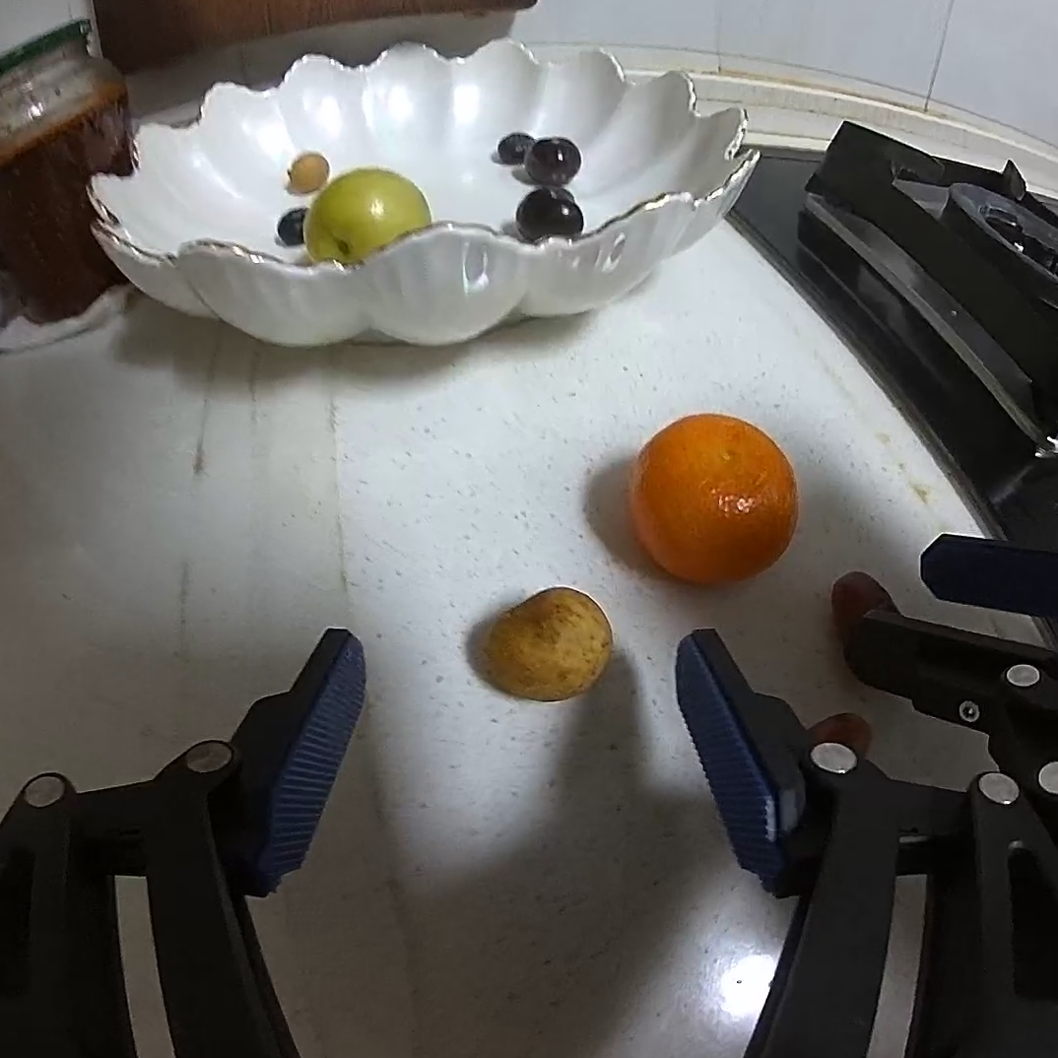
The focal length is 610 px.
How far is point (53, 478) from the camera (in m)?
0.18
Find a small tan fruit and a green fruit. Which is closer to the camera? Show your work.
Small tan fruit: pixel (545, 651), depth ≈ 12.6 cm
Green fruit: pixel (359, 211), depth ≈ 19.5 cm
Depths: 12.6 < 19.5
Answer: small tan fruit
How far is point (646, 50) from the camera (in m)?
0.35
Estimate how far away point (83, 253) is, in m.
0.22
